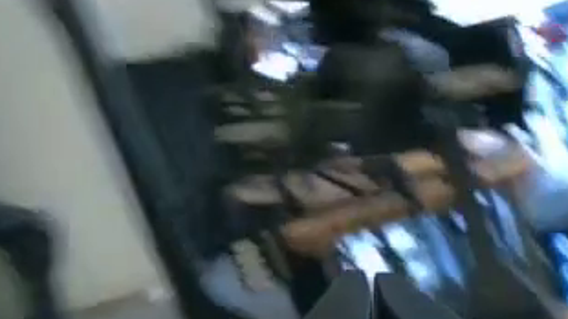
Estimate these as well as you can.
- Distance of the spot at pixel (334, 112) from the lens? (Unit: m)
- 0.322 metres
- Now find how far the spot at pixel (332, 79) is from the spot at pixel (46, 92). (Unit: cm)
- 446.9 centimetres
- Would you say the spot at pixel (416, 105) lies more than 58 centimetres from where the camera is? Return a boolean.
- false
